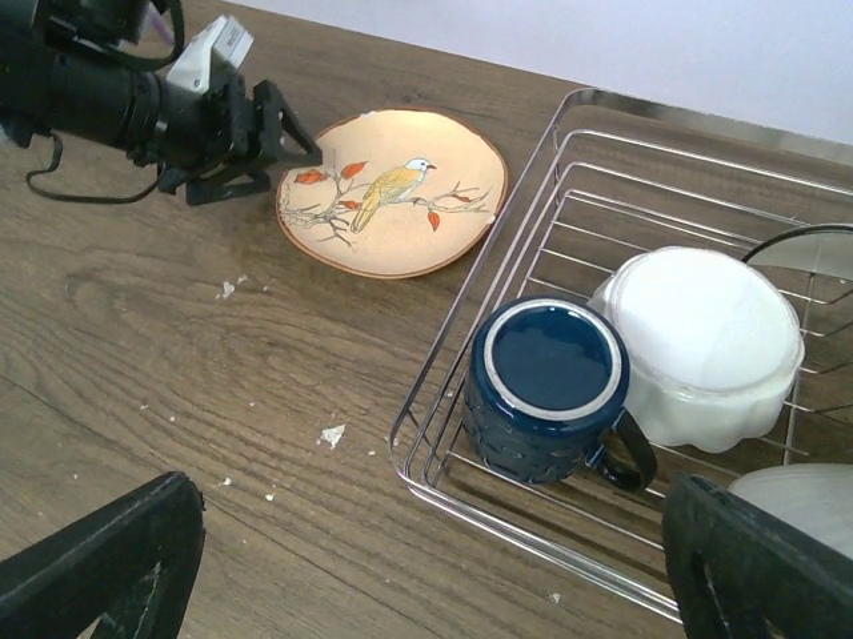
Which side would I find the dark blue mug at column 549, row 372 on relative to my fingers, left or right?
Right
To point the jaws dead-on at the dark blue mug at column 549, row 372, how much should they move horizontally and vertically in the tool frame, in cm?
6.0 centimetres to the right and 6.4 centimetres down
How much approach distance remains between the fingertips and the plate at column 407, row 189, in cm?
Roughly 40.5 centimetres
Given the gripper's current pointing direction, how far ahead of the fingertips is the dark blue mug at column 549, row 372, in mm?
Roughly 157 millimetres
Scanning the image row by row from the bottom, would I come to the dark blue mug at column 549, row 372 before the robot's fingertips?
No
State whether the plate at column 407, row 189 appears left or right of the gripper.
Left
